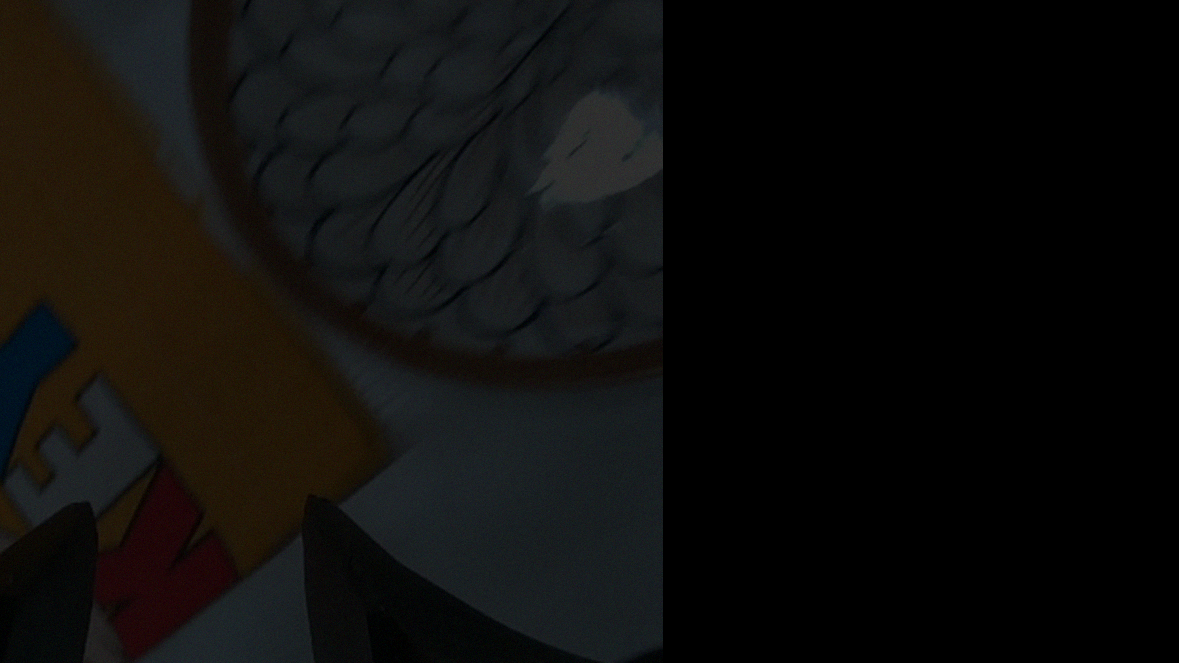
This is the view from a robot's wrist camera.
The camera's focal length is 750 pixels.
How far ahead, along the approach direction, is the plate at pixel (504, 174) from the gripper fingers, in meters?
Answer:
0.117 metres
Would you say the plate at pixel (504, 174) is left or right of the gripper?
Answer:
right
